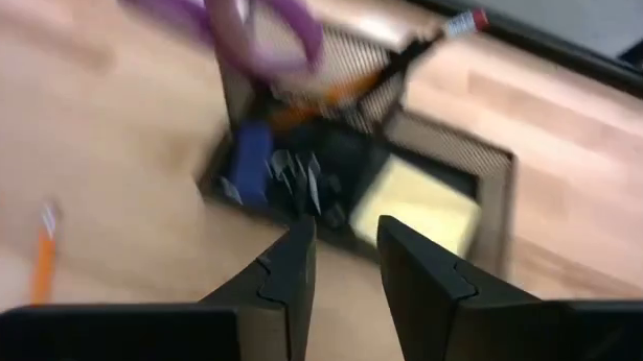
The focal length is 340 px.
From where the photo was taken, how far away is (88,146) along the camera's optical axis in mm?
253

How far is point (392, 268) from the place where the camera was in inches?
3.62

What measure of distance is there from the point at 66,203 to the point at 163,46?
0.504ft

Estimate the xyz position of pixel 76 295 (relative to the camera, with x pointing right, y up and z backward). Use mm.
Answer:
(-156, -74, -215)

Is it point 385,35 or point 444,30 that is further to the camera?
point 385,35

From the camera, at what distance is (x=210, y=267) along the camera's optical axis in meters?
0.236

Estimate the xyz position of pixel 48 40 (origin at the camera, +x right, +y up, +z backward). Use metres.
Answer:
(-0.228, 0.117, -0.281)

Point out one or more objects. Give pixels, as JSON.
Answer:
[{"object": "orange pencil", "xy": [344, 90]}]

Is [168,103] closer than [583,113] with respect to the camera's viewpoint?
Yes

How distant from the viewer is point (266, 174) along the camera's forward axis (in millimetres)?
236

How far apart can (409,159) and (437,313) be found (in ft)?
0.757

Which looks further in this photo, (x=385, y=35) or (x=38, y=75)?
(x=385, y=35)

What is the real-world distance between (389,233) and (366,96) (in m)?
0.127

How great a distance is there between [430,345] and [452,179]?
0.777 ft

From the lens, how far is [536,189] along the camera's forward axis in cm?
31.0

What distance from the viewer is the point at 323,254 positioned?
253 mm

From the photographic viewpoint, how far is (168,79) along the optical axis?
28.6 centimetres

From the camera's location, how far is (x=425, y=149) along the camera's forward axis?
0.295 metres
